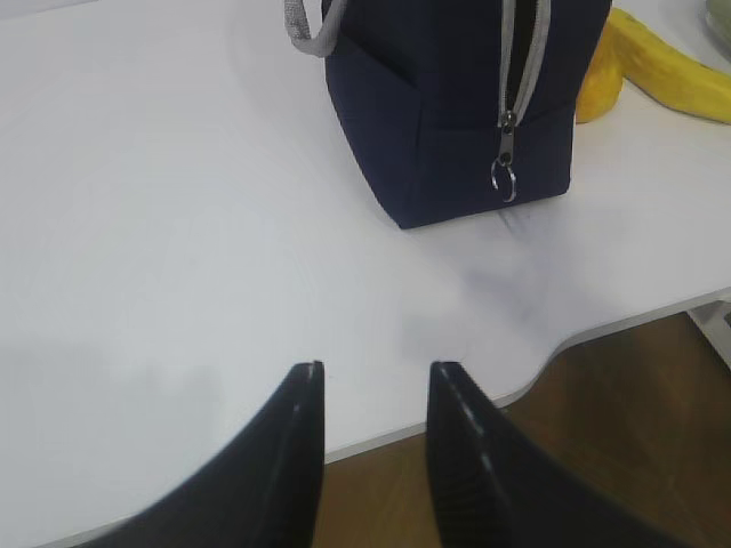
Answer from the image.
> Is the separation between pixel x=386, y=481 and the camera under 2000 millimeters? (yes/no)
Yes.
> Tell me if pixel x=201, y=353 is beyond 200 millimeters from the camera. (yes/no)
Yes.
> Compute the depth of pixel x=410, y=26 in camera coordinates. Use a full sentence.
The distance from the camera to pixel x=410, y=26 is 298 millimeters.
> Estimate, in the real 3D scene, the distance from pixel x=589, y=155 to pixel x=386, y=481. Use a full sentence.
The direct distance between pixel x=589, y=155 and pixel x=386, y=481 works out to 780 millimeters.
> Of pixel x=601, y=434 and pixel x=589, y=155, which sits deeper in the scene? Use a full sentence.
Given pixel x=601, y=434 and pixel x=589, y=155, the farther one from the lens is pixel x=601, y=434.
> Estimate the camera's range to pixel x=305, y=274. Use a full sentence.
The image puts pixel x=305, y=274 at a depth of 408 millimeters.
> What's the distance between pixel x=201, y=353 and pixel x=305, y=274? Use a full sentence.
A string stretched from pixel x=201, y=353 to pixel x=305, y=274 would measure 89 millimeters.
> Tell me the distance between the camera and pixel x=48, y=152. Use a full sentence.
The camera is separated from pixel x=48, y=152 by 500 millimeters.
